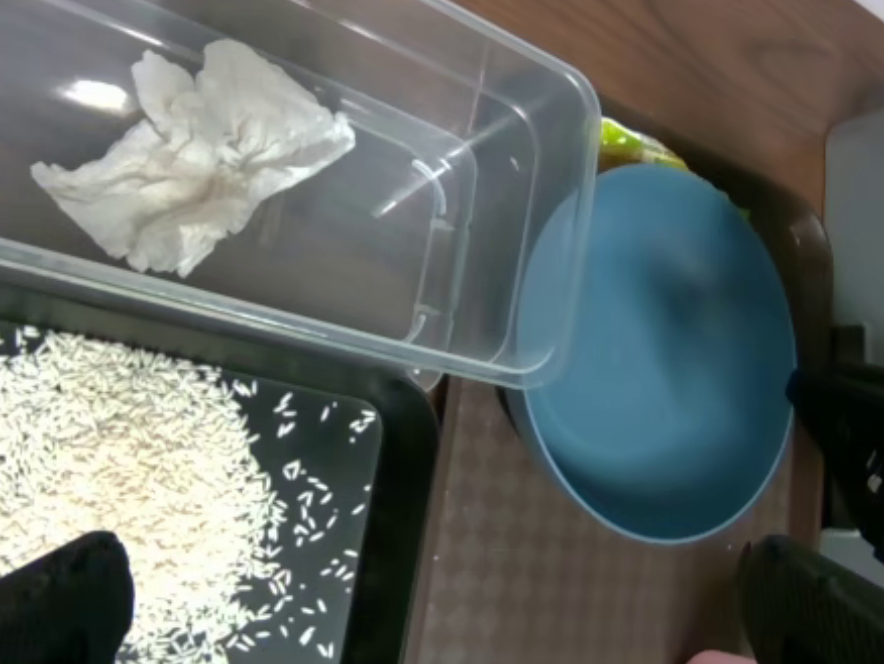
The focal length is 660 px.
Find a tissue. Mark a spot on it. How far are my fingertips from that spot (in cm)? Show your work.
Where the fingertips would meet: at (427, 570), depth ~ 9.5 cm
Tissue: at (235, 136), depth ~ 27.1 cm
Ahead = object depth - fingertip depth = 27.1 - 9.5 = 17.6 cm
Right of the fingertips ~ -8.2 cm
Down from the fingertips ~ -11.8 cm
Total distance = sqrt(ahead**2 + right**2 + down**2) = sqrt(17.6**2 + (-8.2)**2 + (-11.8)**2) = 22.7 cm
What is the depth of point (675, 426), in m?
0.404
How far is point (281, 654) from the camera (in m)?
0.290
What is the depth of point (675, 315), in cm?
41.5
